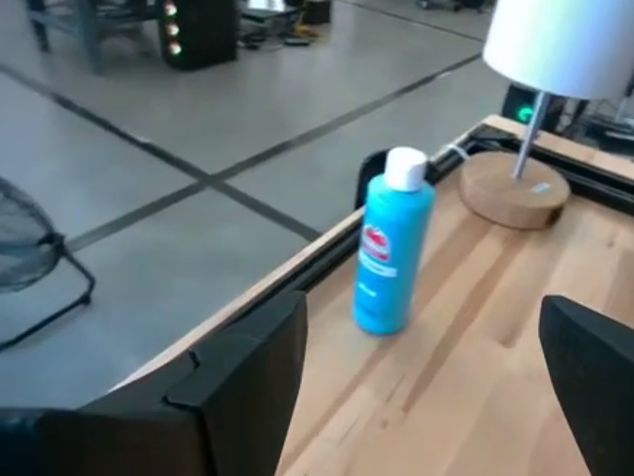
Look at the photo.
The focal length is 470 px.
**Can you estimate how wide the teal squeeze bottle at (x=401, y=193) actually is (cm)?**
4.6 cm

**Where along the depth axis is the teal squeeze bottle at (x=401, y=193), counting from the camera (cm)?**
33.5 cm

